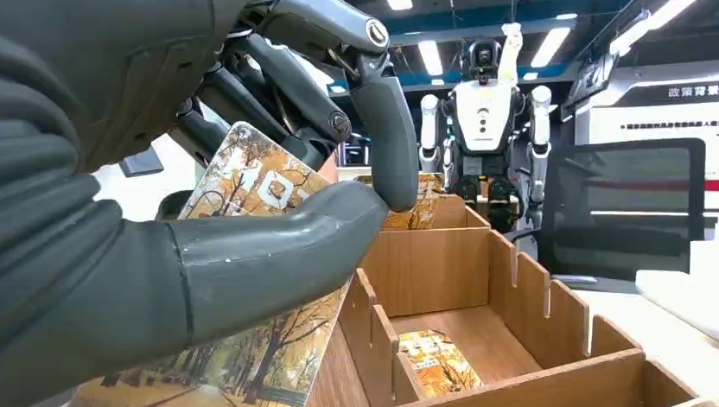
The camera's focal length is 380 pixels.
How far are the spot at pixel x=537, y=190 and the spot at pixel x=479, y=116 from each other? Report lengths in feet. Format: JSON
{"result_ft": 1.7}
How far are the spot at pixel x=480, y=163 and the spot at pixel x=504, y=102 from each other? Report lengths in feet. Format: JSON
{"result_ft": 1.2}
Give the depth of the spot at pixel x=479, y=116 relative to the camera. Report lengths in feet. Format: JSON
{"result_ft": 7.0}
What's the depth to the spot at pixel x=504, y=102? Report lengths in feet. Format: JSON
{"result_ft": 6.8}
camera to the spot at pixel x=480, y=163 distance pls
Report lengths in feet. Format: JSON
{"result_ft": 7.2}
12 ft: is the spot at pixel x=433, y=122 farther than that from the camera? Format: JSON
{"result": false}
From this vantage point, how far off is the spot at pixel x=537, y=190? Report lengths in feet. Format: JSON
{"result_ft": 6.9}
